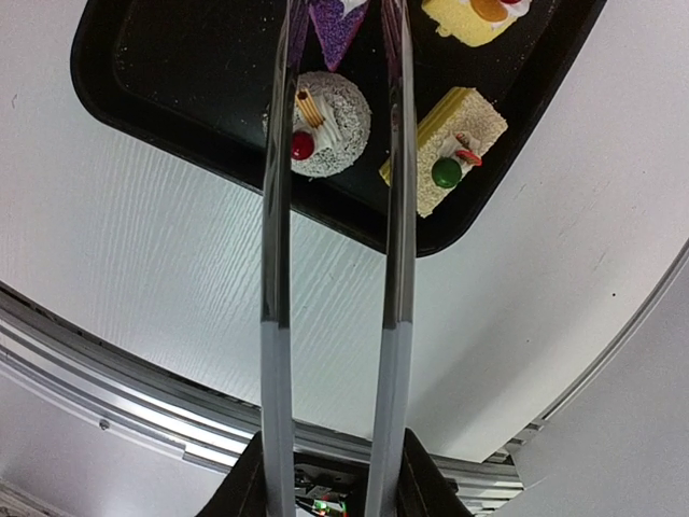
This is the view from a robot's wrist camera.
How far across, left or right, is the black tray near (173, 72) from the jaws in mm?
left by 87
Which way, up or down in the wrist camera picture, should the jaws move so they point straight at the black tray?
up
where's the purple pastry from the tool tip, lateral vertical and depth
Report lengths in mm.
right by 3; up by 121; forward by 110
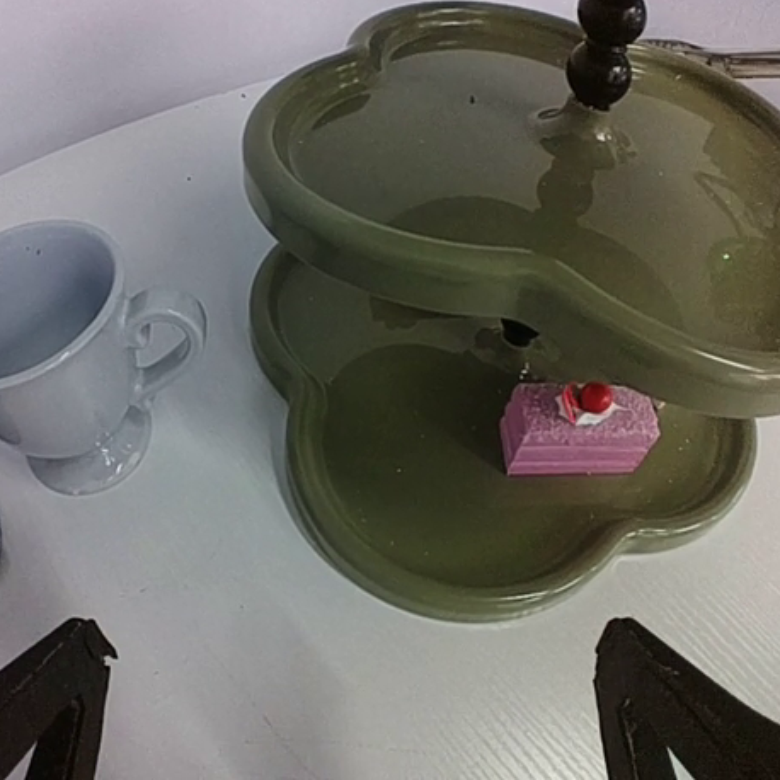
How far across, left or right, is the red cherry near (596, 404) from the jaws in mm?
right by 101
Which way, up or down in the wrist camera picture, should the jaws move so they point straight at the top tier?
up
